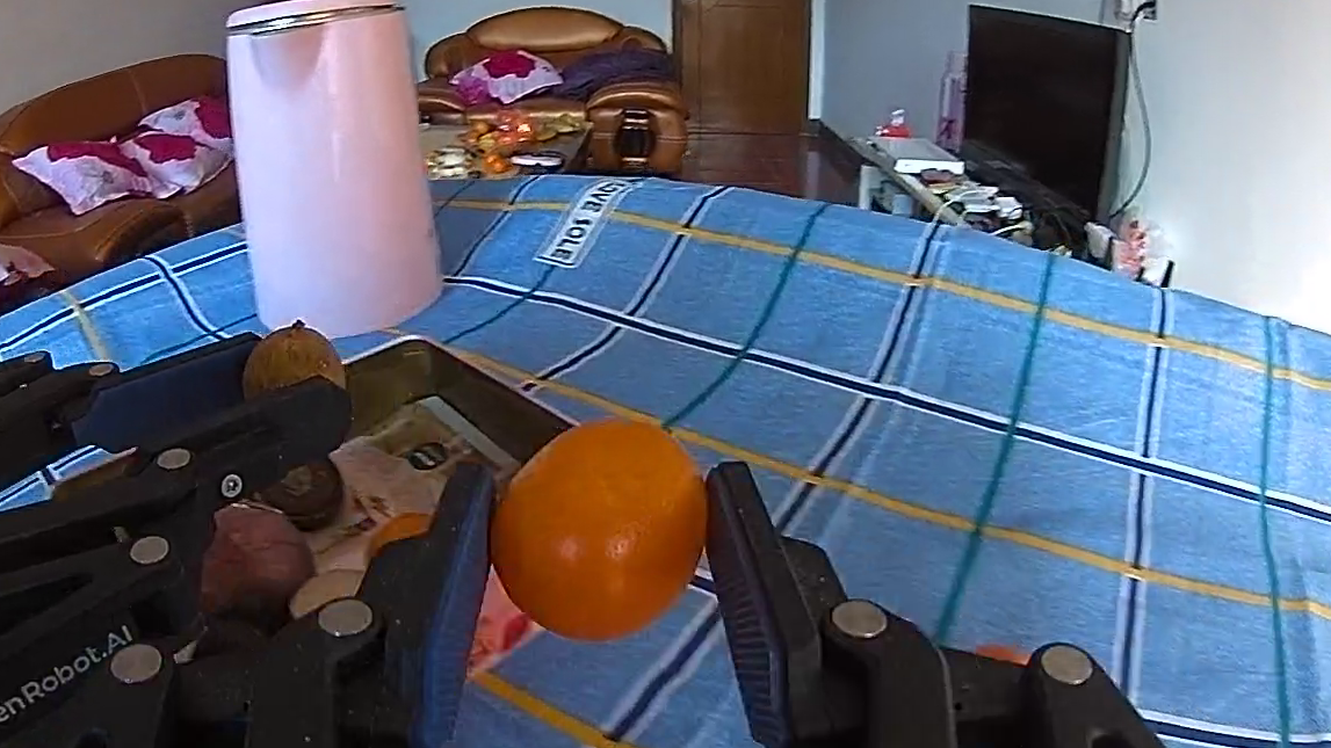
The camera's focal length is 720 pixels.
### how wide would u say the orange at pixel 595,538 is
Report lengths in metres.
0.038 m

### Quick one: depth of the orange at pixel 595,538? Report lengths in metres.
0.104 m

